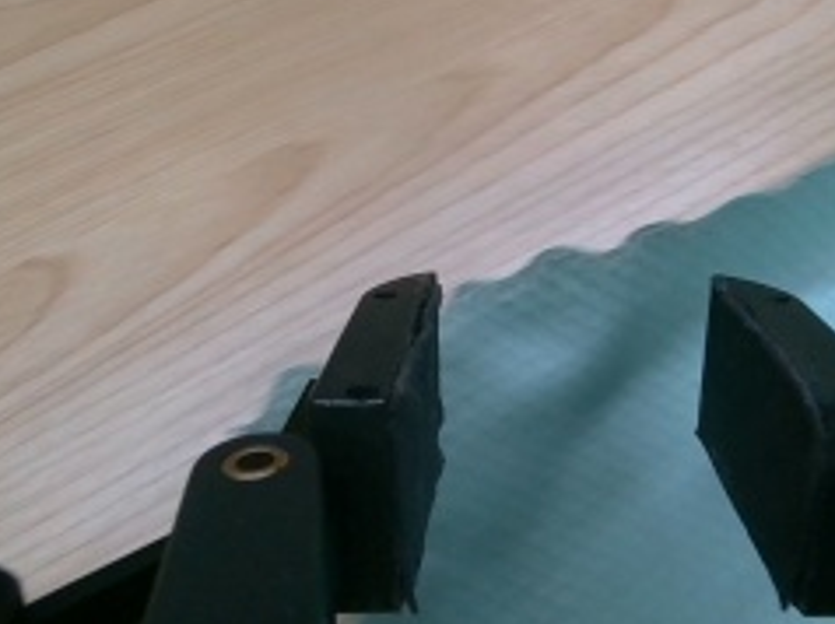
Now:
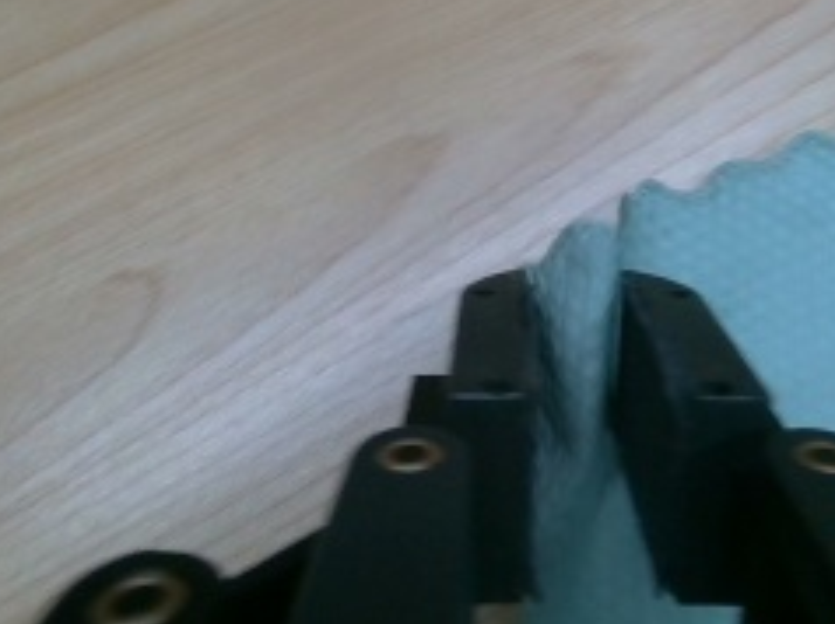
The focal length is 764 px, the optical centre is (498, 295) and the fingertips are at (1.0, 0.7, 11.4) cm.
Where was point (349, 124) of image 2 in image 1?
[241, 133]
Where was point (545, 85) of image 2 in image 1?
[415, 100]
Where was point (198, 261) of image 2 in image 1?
[99, 250]
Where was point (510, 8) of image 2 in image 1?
[390, 34]
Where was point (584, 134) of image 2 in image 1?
[447, 141]
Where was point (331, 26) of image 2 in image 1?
[232, 49]
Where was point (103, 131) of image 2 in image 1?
[22, 139]
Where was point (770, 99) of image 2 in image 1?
[611, 111]
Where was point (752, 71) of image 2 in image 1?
[598, 87]
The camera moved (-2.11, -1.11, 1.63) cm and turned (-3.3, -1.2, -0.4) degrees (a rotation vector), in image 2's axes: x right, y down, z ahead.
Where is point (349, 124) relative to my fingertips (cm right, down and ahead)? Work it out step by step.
Match in image 1: (241, 133)
Lens distortion: small
Without the rotation = (241, 133) rotated by (3.3, 1.2, 0.4) degrees = (257, 86)
Parallax in x = 257 - 349 = -92 px
Pixels from centre = 257 - 498 = -241 px
Depth = (focal length × move right - pixels from centre × move ahead) / parallax = (764 × (-2.11) - (-241) × 1.63) / (-92) = (-1612.04 - (-392.83)) / (-92) = -1219.21 / (-92) = 13.3 cm
Right of the camera = (x - centre x) × depth / focal length = (349 - 498) × 13.3 / 764 = -2.6 cm
Down from the camera = (y - centre y) × depth / focal length = (124 - 295) × 13.3 / 764 = -3.0 cm
Offset = (right, down, depth) - fingertips = (-2.6, -3.0, 13.3) - (1.0, 0.7, 11.4) = (-3.6, -3.7, 1.9) cm
Between the fingers? no
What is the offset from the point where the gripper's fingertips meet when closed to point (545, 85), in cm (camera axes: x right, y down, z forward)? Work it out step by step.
Match in image 1: (415, 100)
Lens distortion: small
Without the rotation = (415, 100) rotated by (3.3, 1.2, 0.4) degrees = (431, 52)
Parallax in x = 431 - 545 = -114 px
Pixels from centre = 431 - 498 = -67 px
Depth = (focal length × move right - pixels from centre × move ahead) / parallax = (764 × (-2.11) - (-67) × 1.63) / (-114) = (-1612.04 - (-109.21)) / (-114) = -1502.83 / (-114) = 13.2 cm
Right of the camera = (x - centre x) × depth / focal length = (545 - 498) × 13.2 / 764 = 0.8 cm
Down from the camera = (y - centre y) × depth / focal length = (85 - 295) × 13.2 / 764 = -3.6 cm
Offset = (right, down, depth) - fingertips = (0.8, -3.6, 13.2) - (1.0, 0.7, 11.4) = (-0.2, -4.3, 1.8) cm
Between the fingers? no
